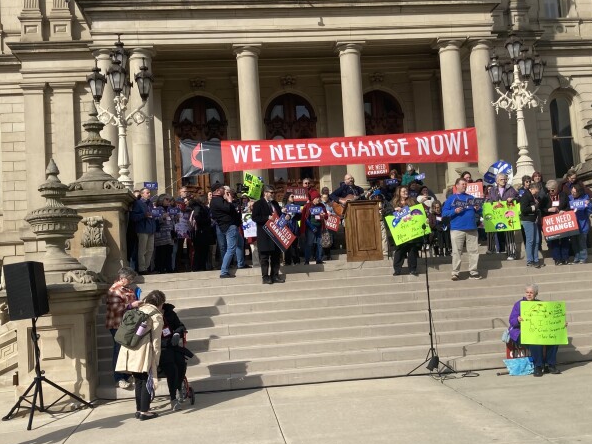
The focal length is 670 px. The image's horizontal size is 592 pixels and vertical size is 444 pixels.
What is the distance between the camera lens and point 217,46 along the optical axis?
22521 millimetres

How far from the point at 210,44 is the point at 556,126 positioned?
47.7 ft

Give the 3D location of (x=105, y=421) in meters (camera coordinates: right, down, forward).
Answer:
(-2.34, 2.45, 8.31)

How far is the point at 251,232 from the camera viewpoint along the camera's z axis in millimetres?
14817

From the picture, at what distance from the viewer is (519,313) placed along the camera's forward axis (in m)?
9.80

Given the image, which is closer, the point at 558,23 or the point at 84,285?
the point at 84,285

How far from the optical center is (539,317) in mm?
9534

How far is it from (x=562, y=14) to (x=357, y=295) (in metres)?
20.8

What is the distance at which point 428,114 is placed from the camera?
85.7ft

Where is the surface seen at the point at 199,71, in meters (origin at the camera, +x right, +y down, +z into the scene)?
(-3.60, -5.63, 25.35)

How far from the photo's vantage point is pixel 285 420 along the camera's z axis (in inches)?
302

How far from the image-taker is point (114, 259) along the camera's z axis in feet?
42.6

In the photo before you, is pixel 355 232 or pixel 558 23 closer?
pixel 355 232

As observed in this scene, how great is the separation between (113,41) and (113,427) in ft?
54.2

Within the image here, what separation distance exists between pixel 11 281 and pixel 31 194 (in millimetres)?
17400

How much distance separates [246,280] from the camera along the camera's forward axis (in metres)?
13.2

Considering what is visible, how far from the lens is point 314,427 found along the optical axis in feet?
23.8

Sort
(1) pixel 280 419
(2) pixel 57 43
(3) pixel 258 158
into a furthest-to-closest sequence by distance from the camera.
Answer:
(2) pixel 57 43
(3) pixel 258 158
(1) pixel 280 419

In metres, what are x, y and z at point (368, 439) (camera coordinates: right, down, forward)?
(0.71, 2.14, 6.60)

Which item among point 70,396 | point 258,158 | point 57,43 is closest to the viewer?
point 70,396

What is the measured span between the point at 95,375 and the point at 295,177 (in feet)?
53.5

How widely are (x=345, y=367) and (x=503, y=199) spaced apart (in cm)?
629
